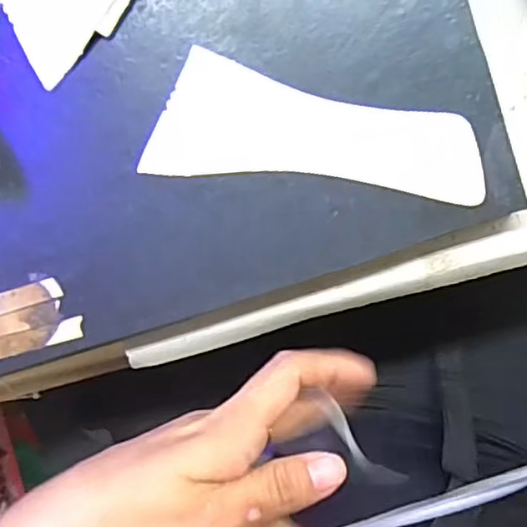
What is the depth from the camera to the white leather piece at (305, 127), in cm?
29.7
